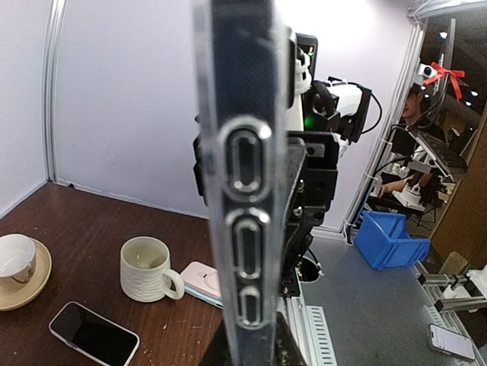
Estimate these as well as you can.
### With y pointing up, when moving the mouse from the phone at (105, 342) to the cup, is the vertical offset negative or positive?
positive

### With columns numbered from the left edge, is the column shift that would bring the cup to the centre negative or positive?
positive

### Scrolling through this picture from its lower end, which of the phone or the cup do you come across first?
the phone

